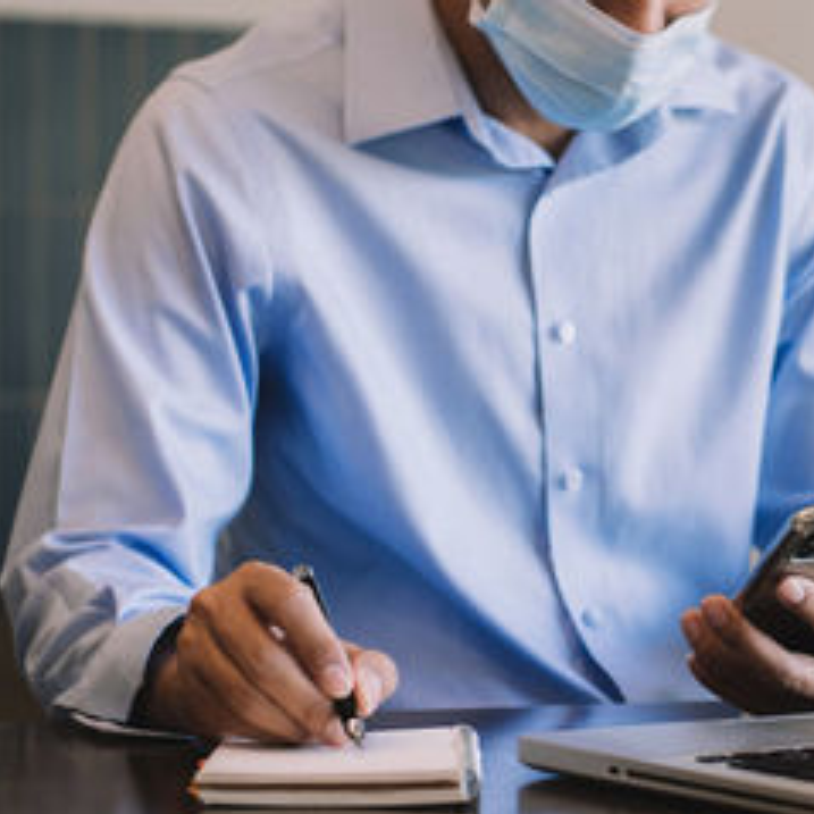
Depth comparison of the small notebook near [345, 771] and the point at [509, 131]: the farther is the point at [509, 131].
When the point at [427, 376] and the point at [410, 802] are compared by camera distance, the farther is the point at [427, 376].
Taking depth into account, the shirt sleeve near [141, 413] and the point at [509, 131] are one foot apart.
